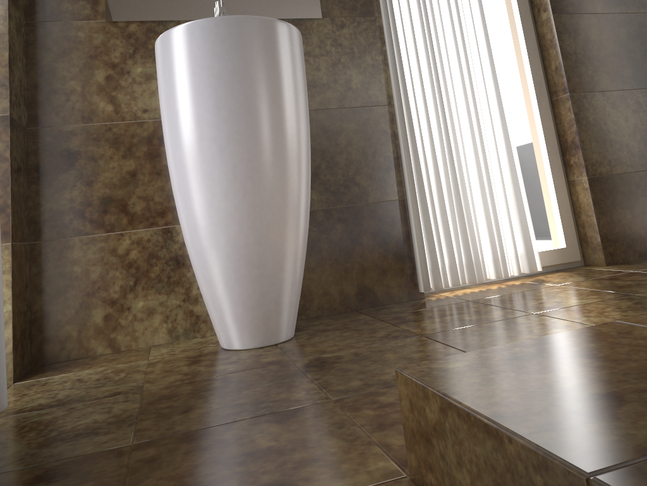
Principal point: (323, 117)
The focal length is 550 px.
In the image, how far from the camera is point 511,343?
715 millimetres

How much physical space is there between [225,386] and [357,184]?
96cm

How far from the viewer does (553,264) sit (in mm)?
2234

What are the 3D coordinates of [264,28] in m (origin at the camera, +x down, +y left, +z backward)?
(-0.25, 0.17, -1.55)

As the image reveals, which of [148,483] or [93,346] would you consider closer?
[148,483]

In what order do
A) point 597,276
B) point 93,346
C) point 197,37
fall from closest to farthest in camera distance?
point 197,37, point 93,346, point 597,276

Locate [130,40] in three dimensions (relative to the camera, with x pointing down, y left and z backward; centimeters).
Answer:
(-26, 66, -188)

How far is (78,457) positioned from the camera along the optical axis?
843 mm

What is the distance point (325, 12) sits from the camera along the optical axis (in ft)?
6.87

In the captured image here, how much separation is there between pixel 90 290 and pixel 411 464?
133 cm

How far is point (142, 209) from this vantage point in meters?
1.77

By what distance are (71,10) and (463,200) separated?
5.03 feet

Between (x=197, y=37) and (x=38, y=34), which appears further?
(x=38, y=34)

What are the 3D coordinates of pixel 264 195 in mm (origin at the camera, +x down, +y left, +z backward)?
(211, 159, -1465)

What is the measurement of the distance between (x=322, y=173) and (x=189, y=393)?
3.12 ft

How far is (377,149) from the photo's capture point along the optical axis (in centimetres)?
203

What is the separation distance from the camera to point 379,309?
6.02ft

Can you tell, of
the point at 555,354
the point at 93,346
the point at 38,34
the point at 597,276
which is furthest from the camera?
the point at 597,276

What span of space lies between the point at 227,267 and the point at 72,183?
637 mm

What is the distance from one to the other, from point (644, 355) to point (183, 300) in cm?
143

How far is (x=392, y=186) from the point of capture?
201cm

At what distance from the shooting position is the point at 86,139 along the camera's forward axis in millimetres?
1771

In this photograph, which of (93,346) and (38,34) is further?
(38,34)
